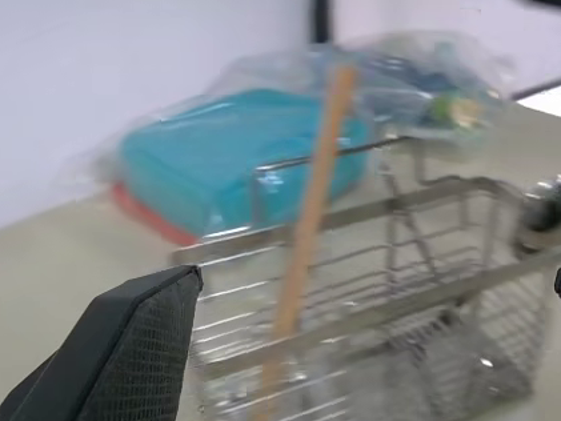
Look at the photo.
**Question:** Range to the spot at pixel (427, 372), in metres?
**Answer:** 0.321 metres

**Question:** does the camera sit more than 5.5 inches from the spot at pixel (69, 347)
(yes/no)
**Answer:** no

